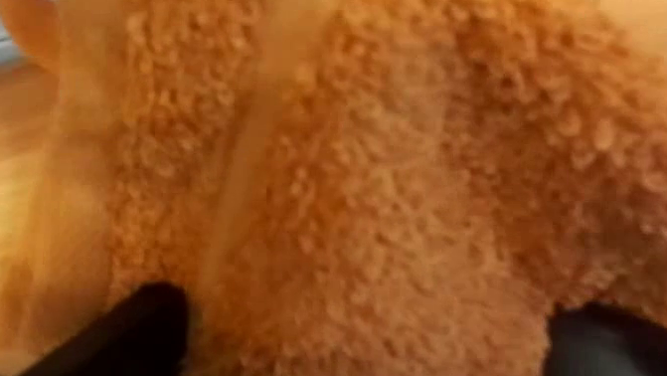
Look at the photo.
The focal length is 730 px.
- 3D dist the orange towel at (368,188) to the point at (21,258): 6.5 centimeters
- the orange towel at (368,188) z distance from camera: 11.3 centimeters
- depth reading for the point at (603,225): 11.7 centimeters
